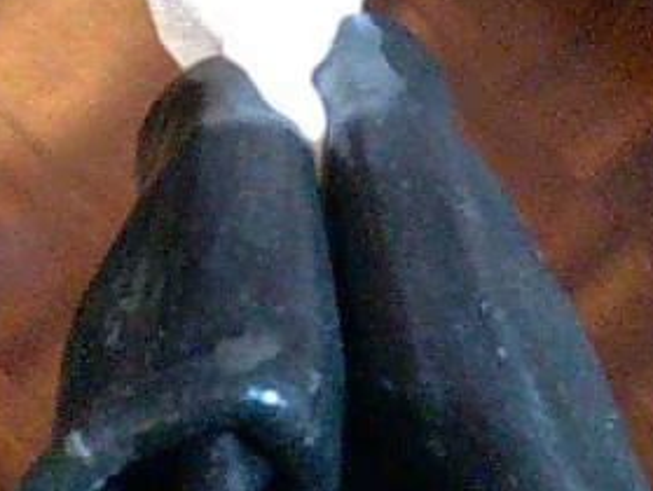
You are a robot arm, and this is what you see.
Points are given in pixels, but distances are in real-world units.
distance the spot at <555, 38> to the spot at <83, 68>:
31 cm
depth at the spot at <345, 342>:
6 cm
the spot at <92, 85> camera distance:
61 cm
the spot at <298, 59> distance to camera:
8 cm
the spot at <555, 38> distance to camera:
63 cm
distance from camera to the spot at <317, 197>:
7 cm
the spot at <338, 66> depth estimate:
8 cm
